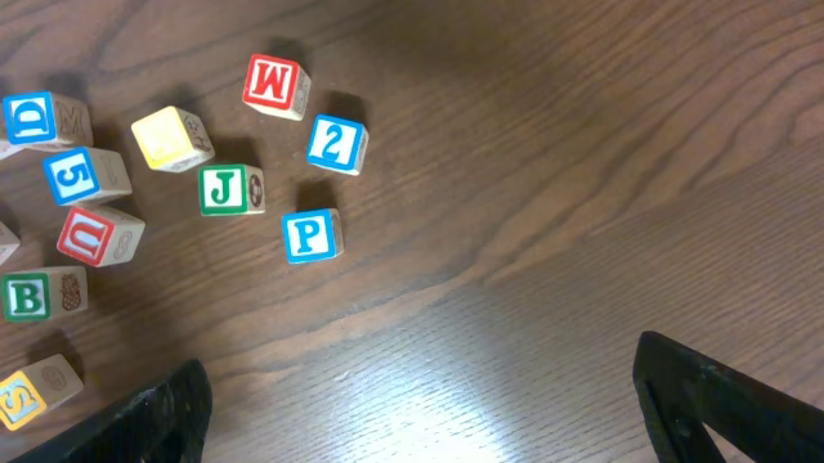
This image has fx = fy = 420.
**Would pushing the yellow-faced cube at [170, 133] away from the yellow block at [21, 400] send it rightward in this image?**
Yes

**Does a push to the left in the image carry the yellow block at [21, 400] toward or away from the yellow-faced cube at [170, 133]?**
Away from

